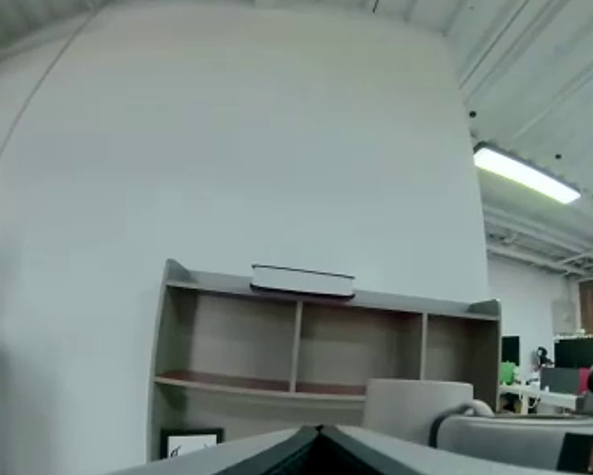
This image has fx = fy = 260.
The point at 248,356 is at a depth of 636 mm.
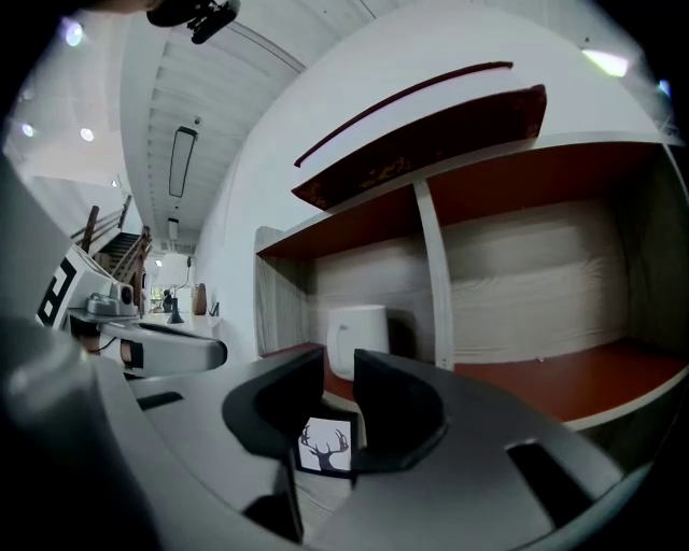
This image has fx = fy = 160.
The point at 199,230 is at a depth of 2928 mm.
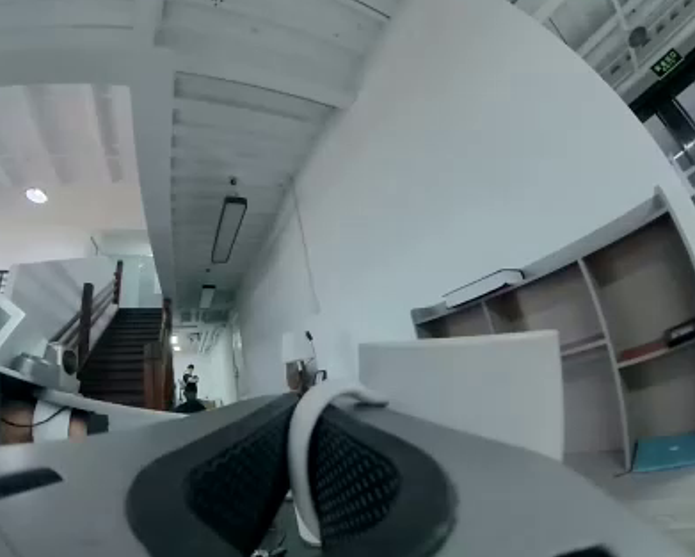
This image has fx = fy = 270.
The point at 137,362 is at a depth of 3289 mm.
